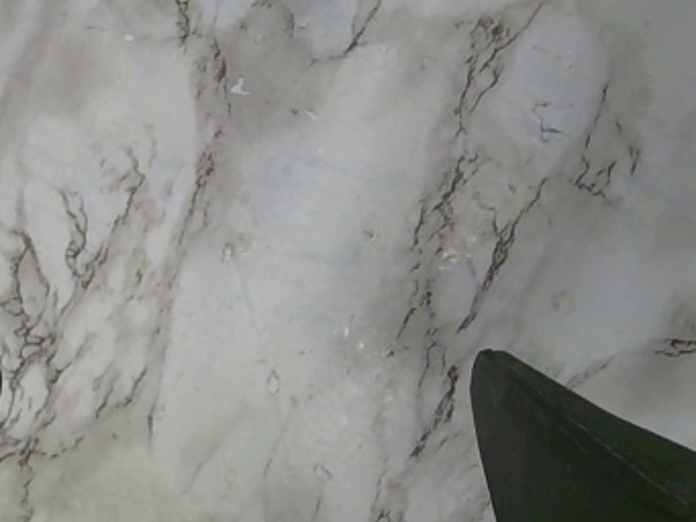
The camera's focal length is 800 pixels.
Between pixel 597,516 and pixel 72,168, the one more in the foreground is pixel 597,516.
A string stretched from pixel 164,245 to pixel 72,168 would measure 46 millimeters.
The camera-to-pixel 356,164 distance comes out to 238 millimeters.
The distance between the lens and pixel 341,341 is 243 millimeters.
